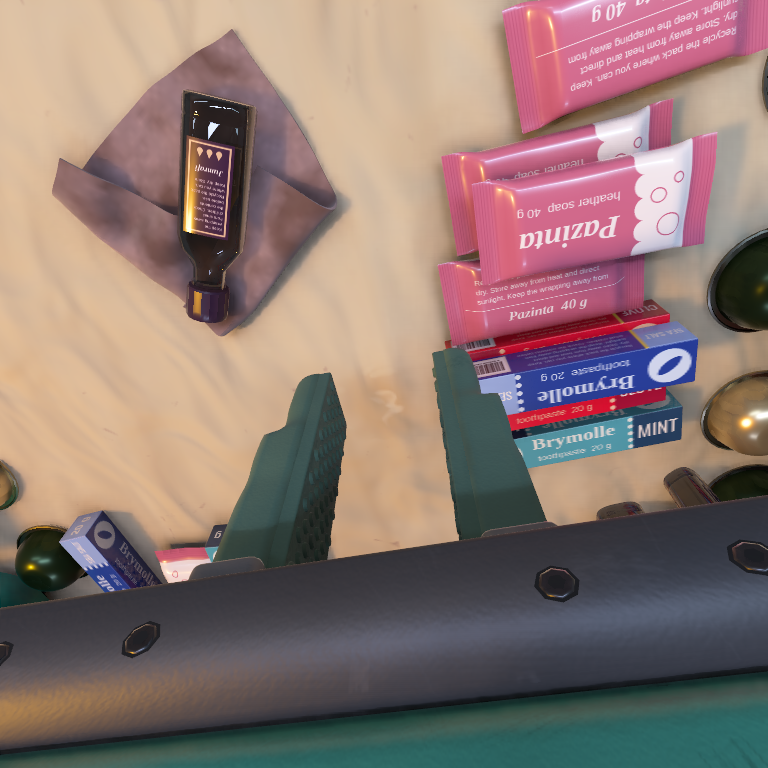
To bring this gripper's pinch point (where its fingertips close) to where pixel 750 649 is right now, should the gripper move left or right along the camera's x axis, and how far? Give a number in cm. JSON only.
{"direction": "right", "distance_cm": 3.2}

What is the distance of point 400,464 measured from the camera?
12.84 inches

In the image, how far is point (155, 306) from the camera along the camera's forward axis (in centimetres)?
27.4

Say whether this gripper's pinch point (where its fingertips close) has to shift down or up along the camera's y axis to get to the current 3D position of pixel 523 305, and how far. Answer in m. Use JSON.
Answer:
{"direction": "up", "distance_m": 0.041}

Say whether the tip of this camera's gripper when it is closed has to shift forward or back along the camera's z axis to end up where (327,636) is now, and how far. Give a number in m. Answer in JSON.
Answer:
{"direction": "back", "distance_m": 0.096}

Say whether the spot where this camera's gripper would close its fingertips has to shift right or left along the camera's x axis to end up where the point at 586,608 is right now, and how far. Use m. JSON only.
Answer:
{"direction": "right", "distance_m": 0.020}

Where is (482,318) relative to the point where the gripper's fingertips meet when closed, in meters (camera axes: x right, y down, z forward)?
(0.049, -0.035, 0.104)

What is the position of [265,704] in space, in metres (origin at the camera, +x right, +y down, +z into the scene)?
(-0.012, 0.033, 0.051)

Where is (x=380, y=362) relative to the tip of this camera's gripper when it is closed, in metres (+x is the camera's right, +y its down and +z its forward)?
(-0.003, -0.014, 0.136)

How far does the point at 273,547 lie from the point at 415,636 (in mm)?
43

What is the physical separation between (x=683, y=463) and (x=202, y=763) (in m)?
0.347

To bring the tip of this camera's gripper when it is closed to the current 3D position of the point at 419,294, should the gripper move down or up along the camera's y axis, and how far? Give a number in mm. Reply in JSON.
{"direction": "up", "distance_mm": 50}

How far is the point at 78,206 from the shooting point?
23.6 cm

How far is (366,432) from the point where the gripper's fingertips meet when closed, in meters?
0.165

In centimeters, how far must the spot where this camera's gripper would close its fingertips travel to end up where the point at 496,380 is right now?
10.8

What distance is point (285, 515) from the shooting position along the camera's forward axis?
97 mm

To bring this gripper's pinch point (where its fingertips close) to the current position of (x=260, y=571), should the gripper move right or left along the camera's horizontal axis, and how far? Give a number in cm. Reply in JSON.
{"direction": "left", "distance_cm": 1.8}

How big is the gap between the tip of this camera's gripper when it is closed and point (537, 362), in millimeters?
121

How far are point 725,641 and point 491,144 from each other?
0.228 m

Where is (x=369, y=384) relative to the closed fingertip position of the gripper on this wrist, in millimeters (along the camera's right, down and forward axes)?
(-10, -2, 144)
